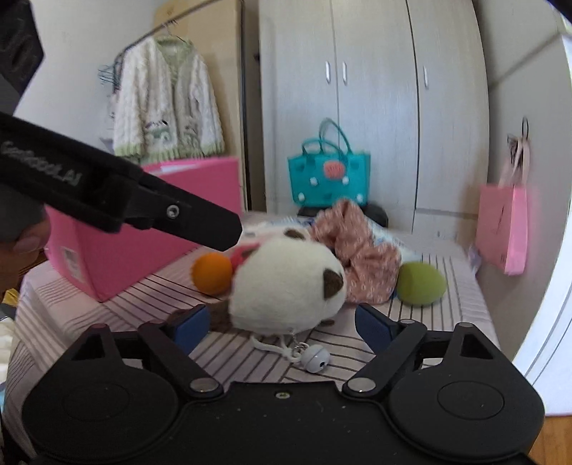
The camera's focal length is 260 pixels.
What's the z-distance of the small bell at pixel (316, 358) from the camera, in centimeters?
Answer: 16 centimeters
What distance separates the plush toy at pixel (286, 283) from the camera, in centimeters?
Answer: 16 centimeters
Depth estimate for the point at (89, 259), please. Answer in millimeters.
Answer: 211 millimeters
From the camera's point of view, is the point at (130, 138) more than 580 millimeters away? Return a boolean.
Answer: true
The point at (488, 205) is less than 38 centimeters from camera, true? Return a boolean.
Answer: false
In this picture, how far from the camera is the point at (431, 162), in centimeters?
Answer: 97 centimeters
